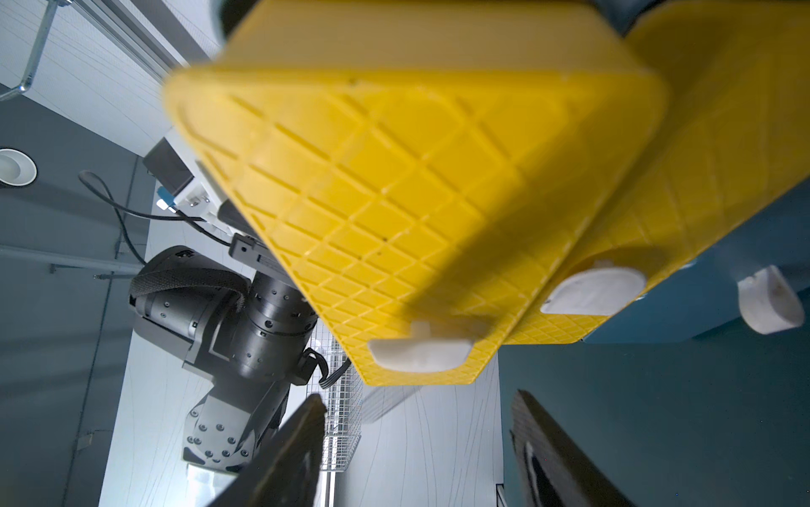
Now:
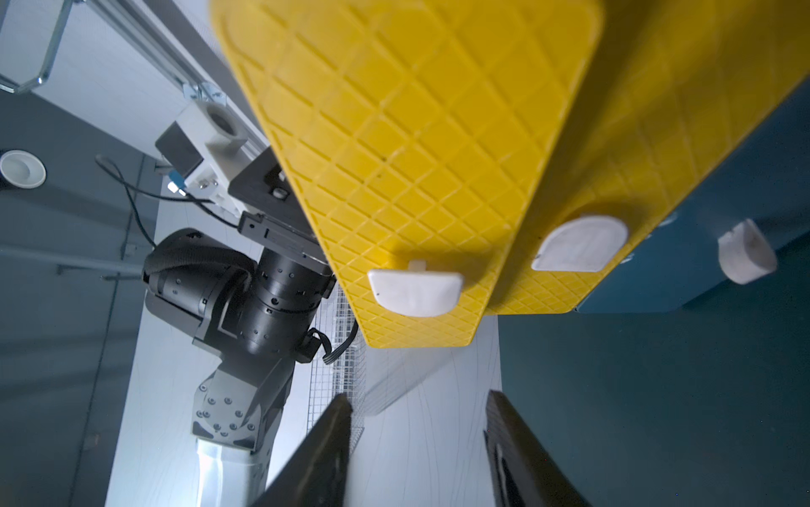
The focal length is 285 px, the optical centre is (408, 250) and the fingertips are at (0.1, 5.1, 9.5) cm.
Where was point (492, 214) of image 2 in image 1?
[507, 286]
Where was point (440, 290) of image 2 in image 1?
[447, 354]
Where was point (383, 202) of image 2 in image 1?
[384, 275]
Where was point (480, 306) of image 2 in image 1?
[486, 356]
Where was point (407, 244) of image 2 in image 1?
[410, 308]
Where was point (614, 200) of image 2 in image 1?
[632, 247]
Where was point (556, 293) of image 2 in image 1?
[563, 326]
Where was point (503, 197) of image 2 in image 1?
[521, 272]
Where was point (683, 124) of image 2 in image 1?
[716, 183]
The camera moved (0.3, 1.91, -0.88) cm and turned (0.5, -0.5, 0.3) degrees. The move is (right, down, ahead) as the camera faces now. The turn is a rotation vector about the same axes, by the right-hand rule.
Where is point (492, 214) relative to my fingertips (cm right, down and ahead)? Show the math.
Match in image 1: (507, 286)
Lens distortion: small
With the camera's turn undone = (507, 286) rotated by (-0.5, 0.5, -0.3) degrees = (510, 288)
Disparity in y = 288 - 214 = 74 px
Pixels from centre = 288 - 250 = 38 px
Depth = (focal length · move down - pixels from centre · move ahead) / disparity = (285 · 1.91 - 38 · (-0.88)) / 74 = (544.35 - (-33.44)) / 74 = 577.79 / 74 = 7.8 cm
Right of the camera = (x - centre x) · depth / focal length = (492 - 408) · 7.8 / 285 = 2.3 cm
Down from the camera = (y - centre y) · depth / focal length = (214 - 250) · 7.8 / 285 = -1.0 cm
Offset = (right, down, depth) - fingertips = (2.3, -1.0, 7.8) - (0.1, 5.1, 9.5) = (2.2, -6.1, -1.7) cm
If I closed now, would that point be between the fingertips? no
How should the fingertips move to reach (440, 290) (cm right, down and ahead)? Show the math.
Match in image 1: (447, 354)
Lens distortion: small
With the camera's turn undone = (447, 354) rotated by (-0.5, 0.5, -0.3) degrees = (450, 357)
Disparity in y = 357 - 290 = 67 px
Pixels from centre = 357 - 250 = 107 px
Depth = (focal length · move down - pixels from centre · move ahead) / disparity = (285 · 1.91 - 107 · (-0.88)) / 67 = (544.35 - (-94.16)) / 67 = 638.51 / 67 = 9.5 cm
Right of the camera = (x - centre x) · depth / focal length = (440 - 408) · 9.5 / 285 = 1.1 cm
Down from the camera = (y - centre y) · depth / focal length = (290 - 250) · 9.5 / 285 = 1.3 cm
Offset = (right, down, depth) - fingertips = (1.1, 1.3, 9.5) - (0.1, 5.1, 9.5) = (1.0, -3.8, 0.0) cm
If I closed now, would that point be between the fingertips? no
